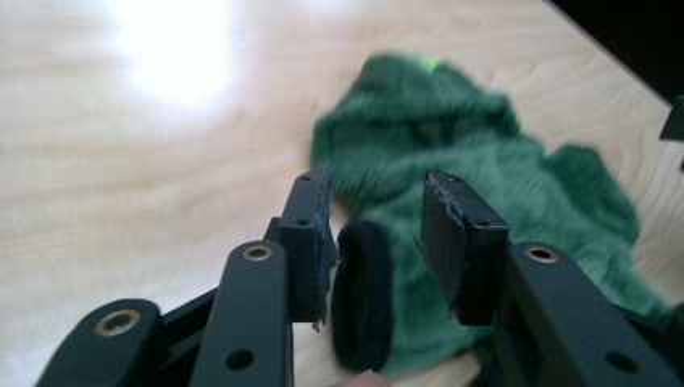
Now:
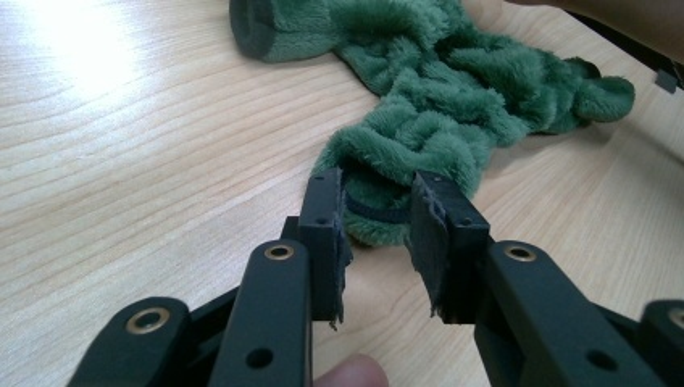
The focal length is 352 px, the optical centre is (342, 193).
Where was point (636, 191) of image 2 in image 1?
out of view
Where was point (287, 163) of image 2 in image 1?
out of view
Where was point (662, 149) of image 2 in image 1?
out of view
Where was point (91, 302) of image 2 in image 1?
out of view
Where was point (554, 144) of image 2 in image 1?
out of view
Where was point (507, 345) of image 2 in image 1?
on the gripper
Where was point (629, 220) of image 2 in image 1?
out of view
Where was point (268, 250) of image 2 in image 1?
on the gripper
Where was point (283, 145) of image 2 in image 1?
out of view
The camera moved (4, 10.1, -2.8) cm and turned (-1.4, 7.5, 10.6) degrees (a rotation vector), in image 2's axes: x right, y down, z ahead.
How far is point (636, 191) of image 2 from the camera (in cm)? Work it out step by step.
Same point in image 1: out of view, so can't triangulate
Estimated depth ≈ 22.2 cm
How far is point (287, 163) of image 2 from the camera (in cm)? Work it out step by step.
Same point in image 1: out of view, so can't triangulate
Estimated depth ≈ 14.6 cm
